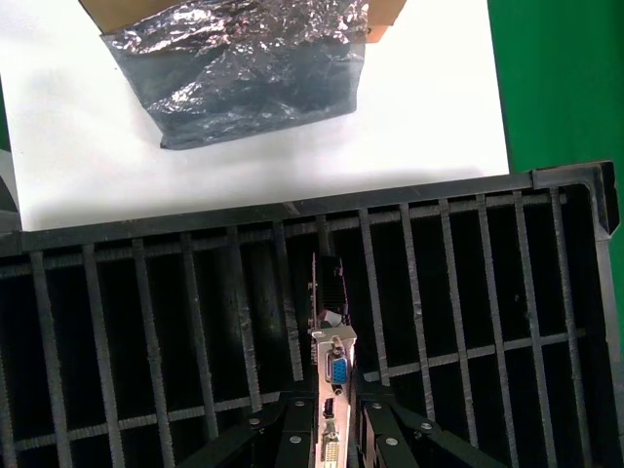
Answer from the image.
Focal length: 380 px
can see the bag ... yes
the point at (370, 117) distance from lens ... 476 millimeters
